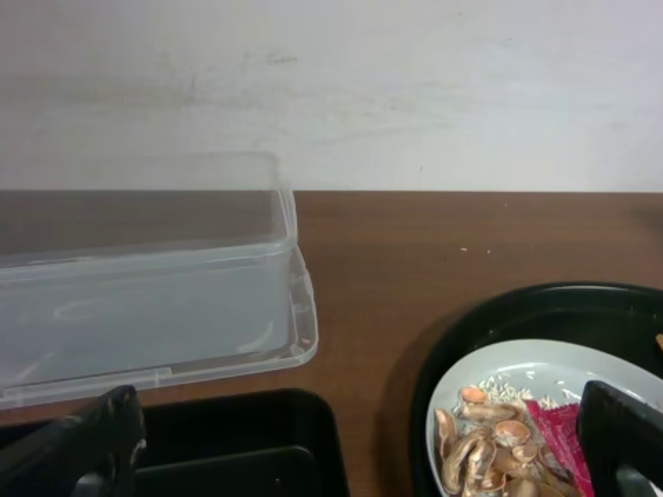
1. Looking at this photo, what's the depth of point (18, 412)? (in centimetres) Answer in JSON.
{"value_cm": 30.6}
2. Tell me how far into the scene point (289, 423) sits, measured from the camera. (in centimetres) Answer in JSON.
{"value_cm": 27.0}
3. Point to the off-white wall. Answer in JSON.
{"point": [363, 83]}
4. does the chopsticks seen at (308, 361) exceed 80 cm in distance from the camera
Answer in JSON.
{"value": null}
